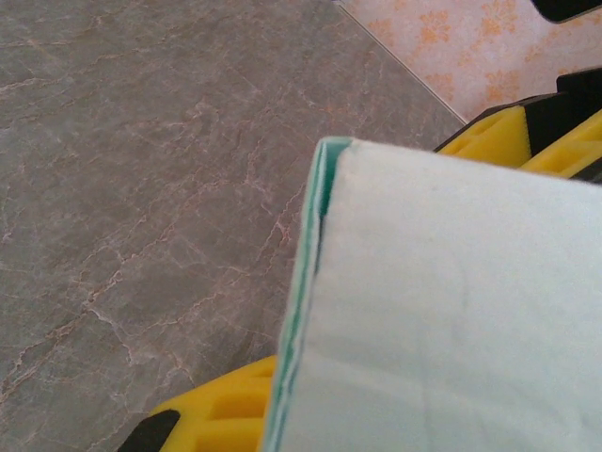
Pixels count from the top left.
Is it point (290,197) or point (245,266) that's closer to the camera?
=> point (245,266)
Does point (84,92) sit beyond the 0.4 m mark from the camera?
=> No.
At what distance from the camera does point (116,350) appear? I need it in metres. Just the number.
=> 0.199
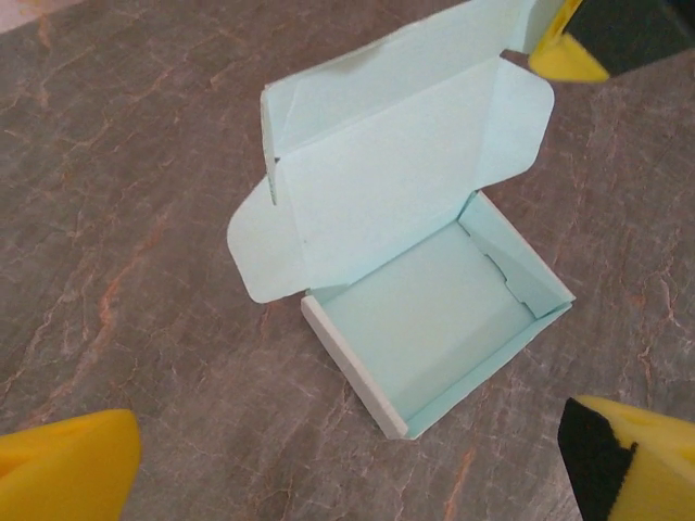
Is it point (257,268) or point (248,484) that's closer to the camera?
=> point (257,268)
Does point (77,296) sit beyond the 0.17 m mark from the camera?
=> Yes.
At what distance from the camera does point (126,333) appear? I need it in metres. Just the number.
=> 0.284
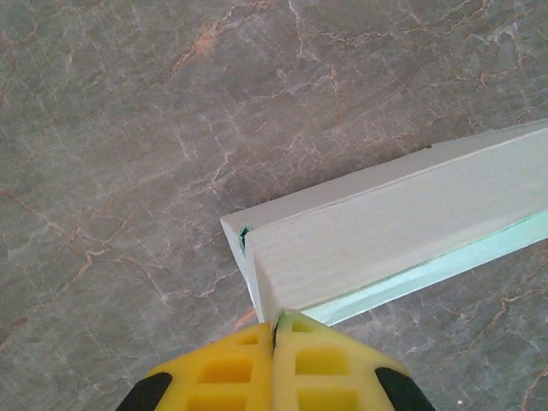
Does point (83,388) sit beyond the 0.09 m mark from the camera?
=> Yes.
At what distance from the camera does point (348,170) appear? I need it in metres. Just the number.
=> 0.227
